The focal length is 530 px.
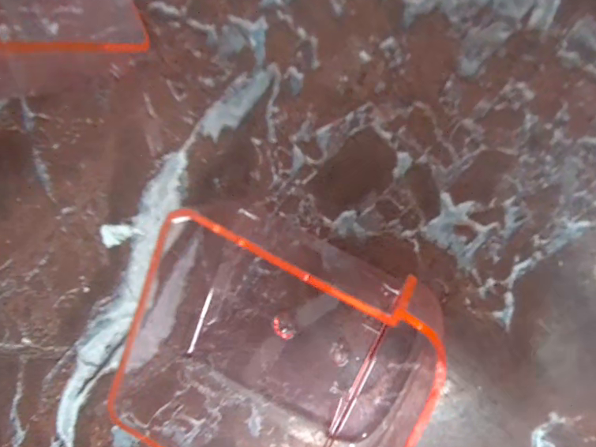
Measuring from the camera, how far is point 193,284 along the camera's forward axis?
0.141 meters

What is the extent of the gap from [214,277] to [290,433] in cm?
4.5

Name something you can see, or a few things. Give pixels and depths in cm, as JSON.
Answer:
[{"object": "tray", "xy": [279, 376], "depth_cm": 14.0}]

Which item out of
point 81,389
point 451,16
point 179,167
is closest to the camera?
point 451,16

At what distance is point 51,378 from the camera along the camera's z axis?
0.516 feet

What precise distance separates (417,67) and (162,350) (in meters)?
0.094

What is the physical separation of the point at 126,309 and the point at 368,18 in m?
0.091

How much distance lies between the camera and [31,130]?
0.144 meters

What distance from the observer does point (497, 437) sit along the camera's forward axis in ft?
0.421

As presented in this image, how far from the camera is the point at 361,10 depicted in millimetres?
119

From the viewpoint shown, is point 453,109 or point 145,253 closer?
point 453,109

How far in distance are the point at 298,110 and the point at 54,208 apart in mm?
68

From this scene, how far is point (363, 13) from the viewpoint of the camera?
0.119m

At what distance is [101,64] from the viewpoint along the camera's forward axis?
0.409 feet

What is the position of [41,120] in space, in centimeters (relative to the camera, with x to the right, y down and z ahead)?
(-6.1, -2.2, 14.2)

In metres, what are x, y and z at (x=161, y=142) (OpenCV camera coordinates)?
(-0.032, -0.017, 0.136)

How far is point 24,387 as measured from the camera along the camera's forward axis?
160mm

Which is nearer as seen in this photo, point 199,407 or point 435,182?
point 435,182
